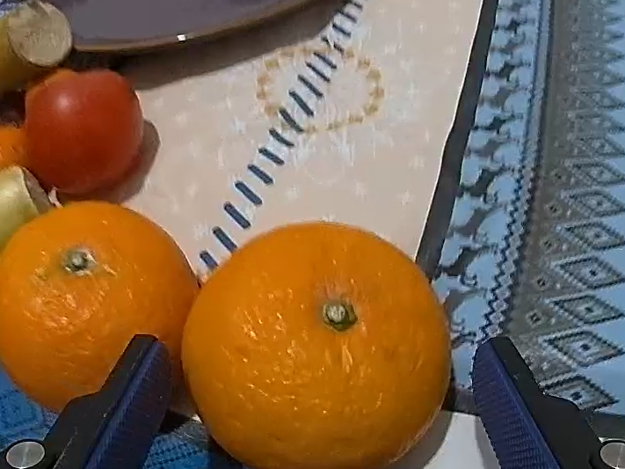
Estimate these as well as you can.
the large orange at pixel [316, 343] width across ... 5.8 centimetres
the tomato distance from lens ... 17.8 centimetres
